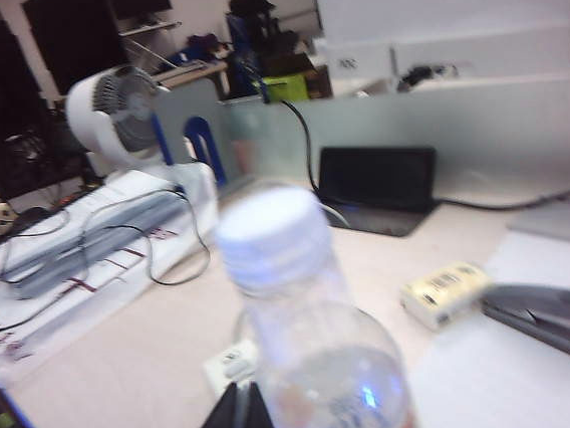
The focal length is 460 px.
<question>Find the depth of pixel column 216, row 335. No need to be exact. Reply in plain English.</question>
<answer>It's roughly 54 centimetres from the lens.</answer>
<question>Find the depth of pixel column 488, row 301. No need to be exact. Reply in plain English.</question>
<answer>Close to 45 centimetres.</answer>
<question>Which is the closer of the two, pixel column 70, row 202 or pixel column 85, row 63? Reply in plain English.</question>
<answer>That's pixel column 70, row 202.</answer>
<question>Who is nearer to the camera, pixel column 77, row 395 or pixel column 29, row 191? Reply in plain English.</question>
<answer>Pixel column 77, row 395 is nearer.</answer>
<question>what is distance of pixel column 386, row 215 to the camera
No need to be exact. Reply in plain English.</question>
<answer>It's 70 centimetres away.</answer>
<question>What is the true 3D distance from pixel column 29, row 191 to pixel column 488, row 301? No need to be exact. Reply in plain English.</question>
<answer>About 119 centimetres apart.</answer>
